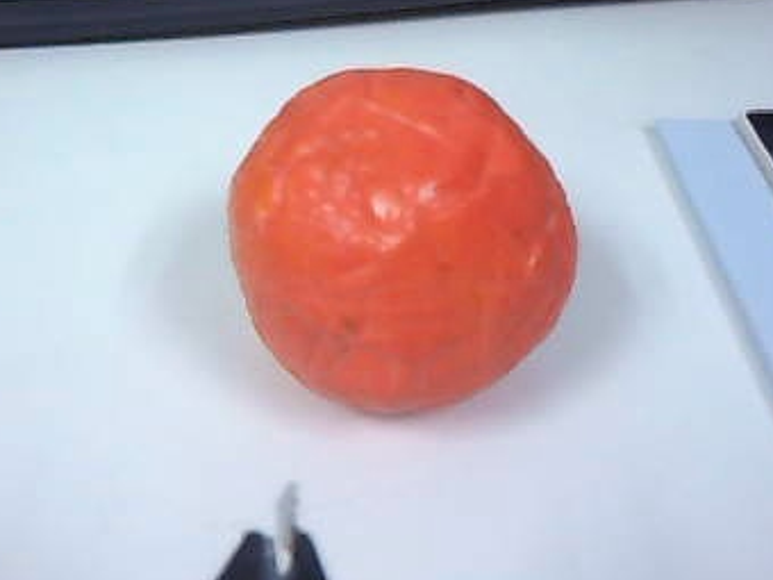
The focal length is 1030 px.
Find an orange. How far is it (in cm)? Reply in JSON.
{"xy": [403, 242], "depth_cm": 19.6}
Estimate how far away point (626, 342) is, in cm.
25.5
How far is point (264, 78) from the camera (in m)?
0.36
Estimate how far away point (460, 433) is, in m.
0.23
